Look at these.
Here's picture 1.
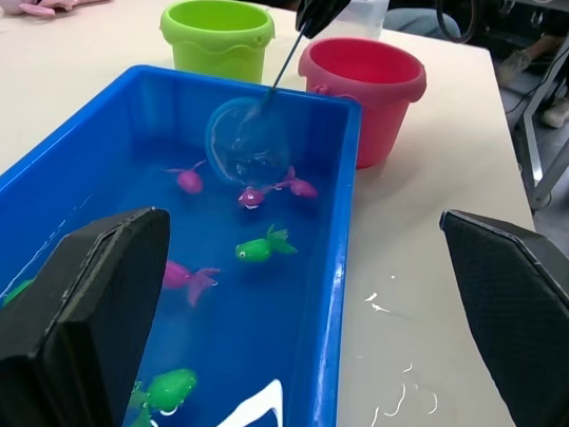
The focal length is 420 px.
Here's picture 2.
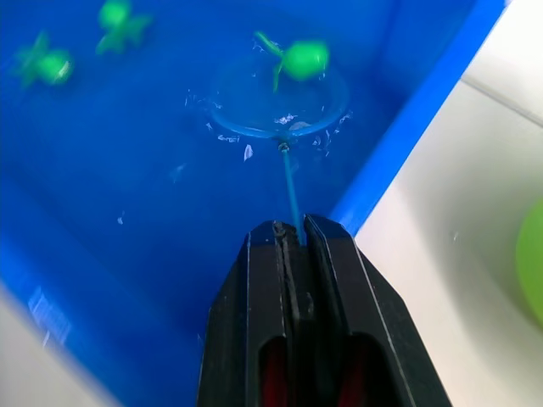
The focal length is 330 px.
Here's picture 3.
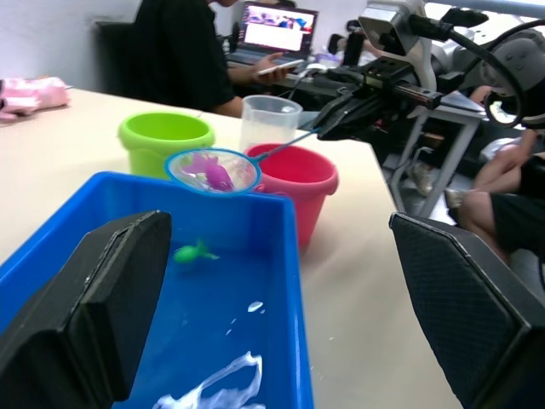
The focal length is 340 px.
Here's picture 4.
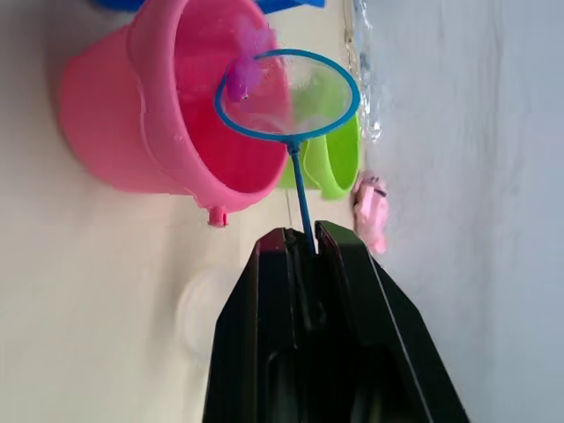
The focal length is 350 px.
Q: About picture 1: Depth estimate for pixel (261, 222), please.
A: approx. 12.0 inches
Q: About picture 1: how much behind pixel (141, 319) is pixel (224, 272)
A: approx. 7.3 inches
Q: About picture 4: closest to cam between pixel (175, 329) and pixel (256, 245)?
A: pixel (256, 245)
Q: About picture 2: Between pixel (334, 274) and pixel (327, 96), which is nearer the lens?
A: pixel (334, 274)
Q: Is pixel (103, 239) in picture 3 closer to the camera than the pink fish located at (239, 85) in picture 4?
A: yes
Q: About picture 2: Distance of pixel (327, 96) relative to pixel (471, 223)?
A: approx. 4.2 inches
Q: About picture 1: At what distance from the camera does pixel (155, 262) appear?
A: approx. 3.5 inches
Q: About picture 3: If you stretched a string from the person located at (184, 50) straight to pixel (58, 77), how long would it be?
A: approx. 12.5 inches
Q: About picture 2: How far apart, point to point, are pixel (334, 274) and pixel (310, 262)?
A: approx. 0.4 inches
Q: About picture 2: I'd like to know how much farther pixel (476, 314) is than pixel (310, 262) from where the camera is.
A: approx. 3.5 inches
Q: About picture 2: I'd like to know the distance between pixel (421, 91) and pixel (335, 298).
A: approx. 3.4 inches
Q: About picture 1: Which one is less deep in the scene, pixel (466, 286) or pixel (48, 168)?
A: pixel (466, 286)
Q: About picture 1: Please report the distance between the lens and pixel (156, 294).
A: approx. 3.6 inches
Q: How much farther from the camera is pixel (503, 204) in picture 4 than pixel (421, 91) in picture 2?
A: 23.6 inches
